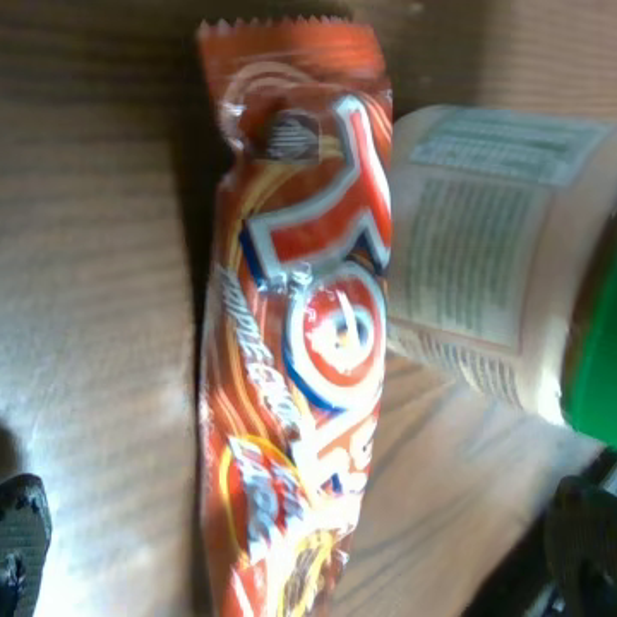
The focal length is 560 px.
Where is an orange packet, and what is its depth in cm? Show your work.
Pixel: (293, 352)
Edge pixels: (206, 318), (384, 317)
Span in the image = sqrt((384 - 206)**2 + (318 - 317)**2) = 178 px
Actual span ~ 3.4 cm
Distance from the camera = focal length * actual span / span in the image = 560 * 3.4 / 178 = 10.7 cm
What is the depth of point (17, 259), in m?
0.089
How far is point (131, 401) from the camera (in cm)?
11.5
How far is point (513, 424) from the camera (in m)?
0.300
